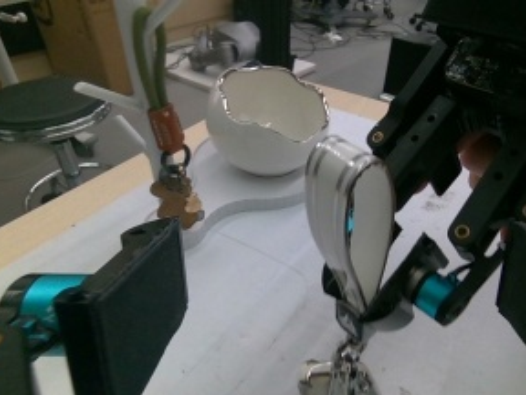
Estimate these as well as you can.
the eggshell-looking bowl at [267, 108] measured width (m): 0.131
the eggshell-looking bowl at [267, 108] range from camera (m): 0.468
